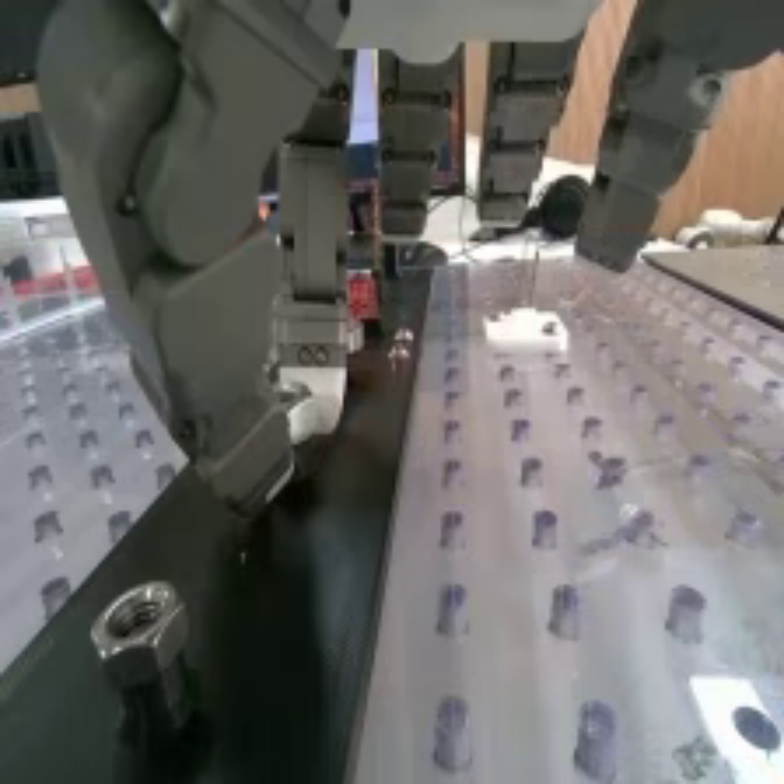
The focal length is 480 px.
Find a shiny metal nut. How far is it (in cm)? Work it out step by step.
Location: (141, 635)
Endpoints: (123, 597), (159, 669)
Size in pixels = sqrt((159 - 123)^2 + (669 - 597)^2) = 80 px
Real size: about 1.3 cm
Distance = focal length * real size / size in pixels = 480 * 1.3 / 80 = 7.8 cm
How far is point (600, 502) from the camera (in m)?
0.131
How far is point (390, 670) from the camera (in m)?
0.092
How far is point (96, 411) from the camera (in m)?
0.218
